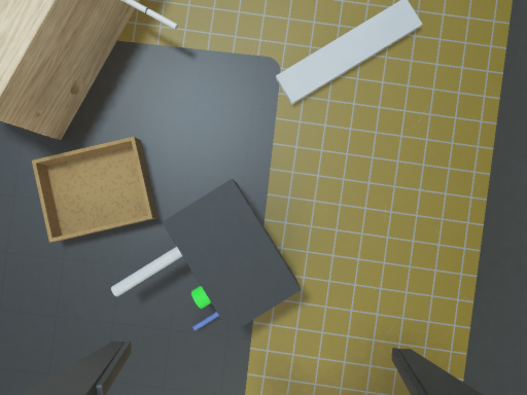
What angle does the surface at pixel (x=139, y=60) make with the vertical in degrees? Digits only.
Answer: 90
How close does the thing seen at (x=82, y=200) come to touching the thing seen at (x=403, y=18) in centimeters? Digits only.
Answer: 14.6
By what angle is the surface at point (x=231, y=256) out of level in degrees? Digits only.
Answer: 0
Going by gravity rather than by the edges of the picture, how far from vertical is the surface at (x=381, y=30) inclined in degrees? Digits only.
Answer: 90
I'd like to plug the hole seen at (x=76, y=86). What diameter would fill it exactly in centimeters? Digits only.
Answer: 1.7
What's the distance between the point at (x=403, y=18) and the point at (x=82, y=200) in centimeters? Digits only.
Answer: 36.0
